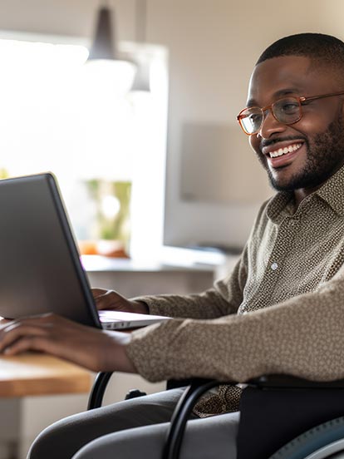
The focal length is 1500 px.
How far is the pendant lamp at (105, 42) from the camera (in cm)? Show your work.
Opposite edges: (96, 12), (130, 89)
True span ≈ 23.5 cm
Span in pixels = √((130 − 96)² + (89 − 12)²) = 84 px
Distance = focal length × true span / span in pixels = 1500 × 23.5 / 84 = 419.6 cm
